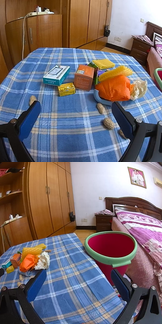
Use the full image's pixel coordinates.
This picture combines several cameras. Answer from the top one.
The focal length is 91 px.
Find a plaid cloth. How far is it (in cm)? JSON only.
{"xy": [63, 133], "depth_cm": 14.5}
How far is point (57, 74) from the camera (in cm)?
24.1
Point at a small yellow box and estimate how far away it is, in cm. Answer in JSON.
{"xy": [67, 90], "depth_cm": 21.5}
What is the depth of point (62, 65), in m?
0.334
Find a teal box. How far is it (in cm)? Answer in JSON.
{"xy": [56, 75], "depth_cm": 23.3}
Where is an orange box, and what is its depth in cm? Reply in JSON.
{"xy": [84, 77], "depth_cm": 21.3}
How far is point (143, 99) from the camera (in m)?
0.213
